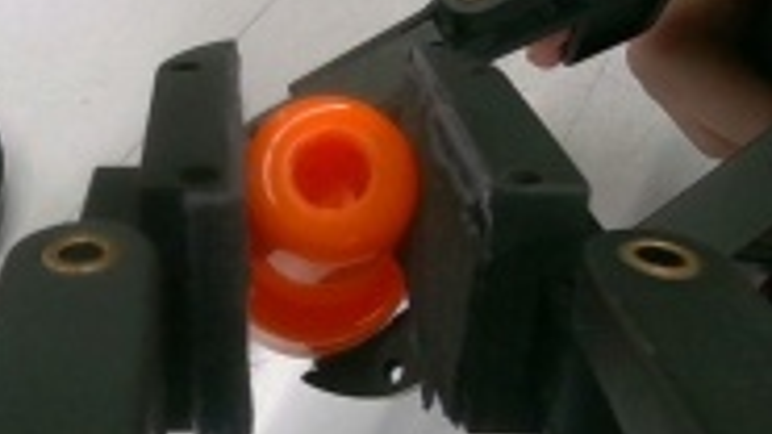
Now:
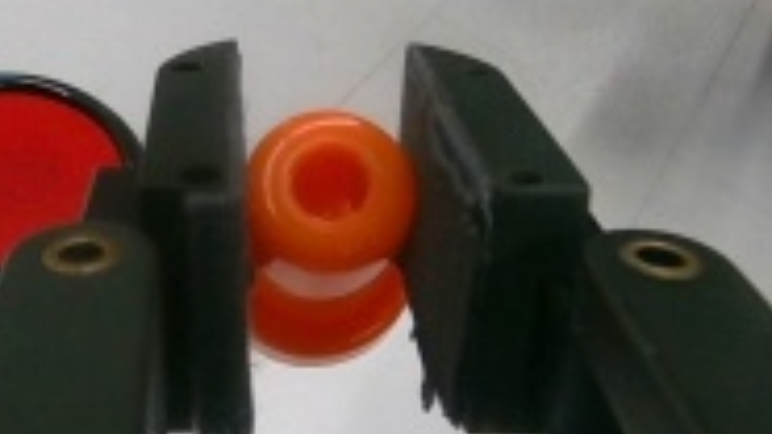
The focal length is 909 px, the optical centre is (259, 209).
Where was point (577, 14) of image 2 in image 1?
out of view
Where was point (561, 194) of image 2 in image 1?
on the gripper
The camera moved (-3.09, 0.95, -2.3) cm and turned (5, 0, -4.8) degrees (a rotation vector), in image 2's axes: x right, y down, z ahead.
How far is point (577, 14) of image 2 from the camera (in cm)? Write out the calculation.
In image 1: out of view, so can't triangulate
Estimated depth ~ 33.5 cm
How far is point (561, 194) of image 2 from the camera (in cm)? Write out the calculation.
In image 1: it moves with the camera, so can't triangulate
Estimated depth ~ 8.0 cm
